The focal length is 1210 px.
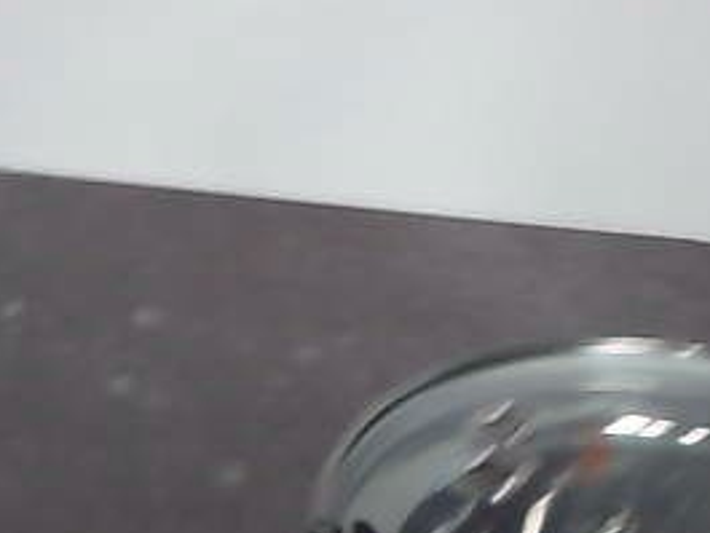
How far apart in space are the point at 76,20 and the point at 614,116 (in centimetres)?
36.8

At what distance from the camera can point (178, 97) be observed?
0.781 m

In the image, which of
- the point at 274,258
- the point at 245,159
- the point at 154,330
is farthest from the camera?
the point at 245,159

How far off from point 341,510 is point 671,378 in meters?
0.116

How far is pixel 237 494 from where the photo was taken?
1.580 ft

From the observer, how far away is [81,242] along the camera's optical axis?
2.241ft

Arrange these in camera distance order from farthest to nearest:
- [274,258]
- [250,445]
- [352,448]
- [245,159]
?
[245,159]
[274,258]
[250,445]
[352,448]

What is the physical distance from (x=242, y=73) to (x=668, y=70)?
0.293 m

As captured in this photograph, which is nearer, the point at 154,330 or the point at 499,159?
the point at 154,330

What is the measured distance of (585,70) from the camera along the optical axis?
2.726 feet

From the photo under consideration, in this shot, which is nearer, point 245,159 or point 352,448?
point 352,448

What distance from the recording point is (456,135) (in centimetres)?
83.3

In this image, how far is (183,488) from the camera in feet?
1.564

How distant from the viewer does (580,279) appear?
777 mm

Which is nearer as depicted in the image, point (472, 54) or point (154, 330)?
point (154, 330)

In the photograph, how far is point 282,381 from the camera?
0.577 metres

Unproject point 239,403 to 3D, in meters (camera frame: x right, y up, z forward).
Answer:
(-0.052, -0.062, 0.550)

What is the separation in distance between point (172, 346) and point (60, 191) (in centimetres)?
20.3

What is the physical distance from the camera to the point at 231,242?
72.6 cm

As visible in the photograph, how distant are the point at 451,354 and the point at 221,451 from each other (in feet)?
0.567

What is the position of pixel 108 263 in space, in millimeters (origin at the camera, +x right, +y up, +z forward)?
(-135, 1, 663)

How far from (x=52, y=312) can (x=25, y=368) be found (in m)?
0.060

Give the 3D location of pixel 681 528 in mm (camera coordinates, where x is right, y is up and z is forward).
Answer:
(86, -69, 319)
